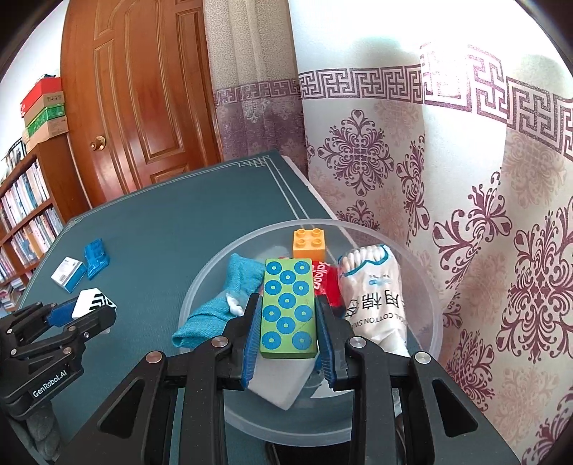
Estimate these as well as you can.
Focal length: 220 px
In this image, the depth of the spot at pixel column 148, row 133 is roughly 72.9 cm.
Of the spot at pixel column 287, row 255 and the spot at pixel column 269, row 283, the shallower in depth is the spot at pixel column 269, row 283.
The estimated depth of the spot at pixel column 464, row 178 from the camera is 10.7 cm.
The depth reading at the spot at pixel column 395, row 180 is 27.7 cm.
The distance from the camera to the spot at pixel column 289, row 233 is 25.7 cm.
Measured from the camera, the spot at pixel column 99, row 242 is 31.1 cm away.
